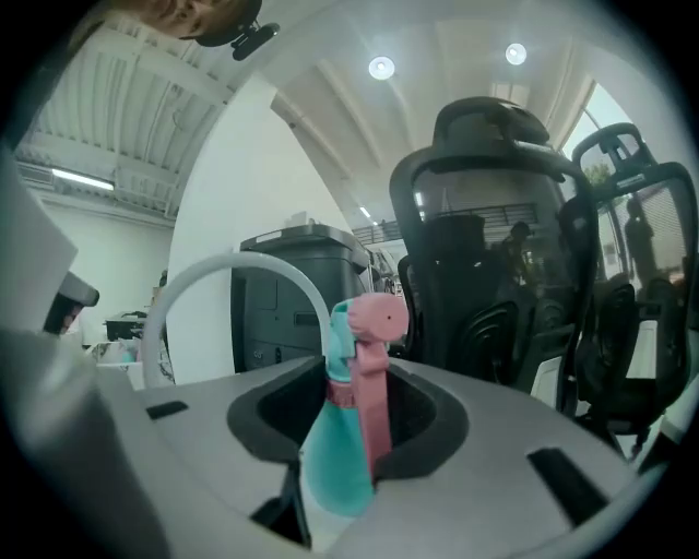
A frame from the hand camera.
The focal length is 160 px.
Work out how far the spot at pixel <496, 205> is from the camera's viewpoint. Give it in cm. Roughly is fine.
Approx. 20 centimeters

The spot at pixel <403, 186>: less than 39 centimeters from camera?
Yes

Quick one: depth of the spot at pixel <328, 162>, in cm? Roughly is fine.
Approx. 448 centimeters

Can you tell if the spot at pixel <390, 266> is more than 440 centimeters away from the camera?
No

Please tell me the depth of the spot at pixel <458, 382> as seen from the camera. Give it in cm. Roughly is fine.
Approx. 6 centimeters

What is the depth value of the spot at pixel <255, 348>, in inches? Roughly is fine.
Approx. 23 inches

